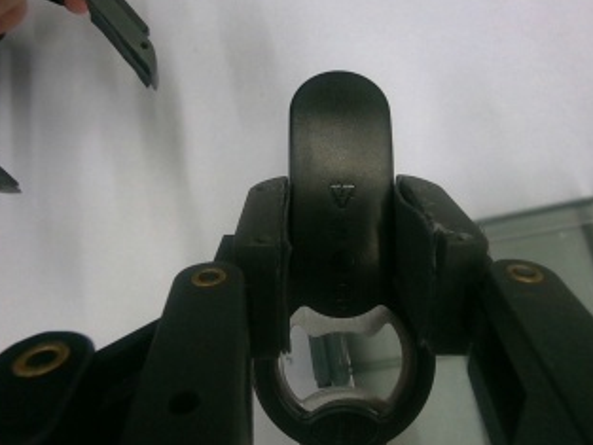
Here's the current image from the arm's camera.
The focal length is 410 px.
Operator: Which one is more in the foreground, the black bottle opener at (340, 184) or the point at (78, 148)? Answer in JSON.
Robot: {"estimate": "black bottle opener at (340, 184)"}
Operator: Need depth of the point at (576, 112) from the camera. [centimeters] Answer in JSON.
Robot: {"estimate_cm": 19.9}
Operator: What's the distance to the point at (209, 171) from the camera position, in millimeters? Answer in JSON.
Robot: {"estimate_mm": 228}
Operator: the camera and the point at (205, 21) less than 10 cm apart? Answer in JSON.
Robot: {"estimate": false}
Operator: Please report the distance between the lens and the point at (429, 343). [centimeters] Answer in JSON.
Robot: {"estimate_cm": 7.8}
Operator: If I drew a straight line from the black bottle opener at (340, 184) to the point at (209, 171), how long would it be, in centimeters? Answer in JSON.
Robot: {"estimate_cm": 14.7}
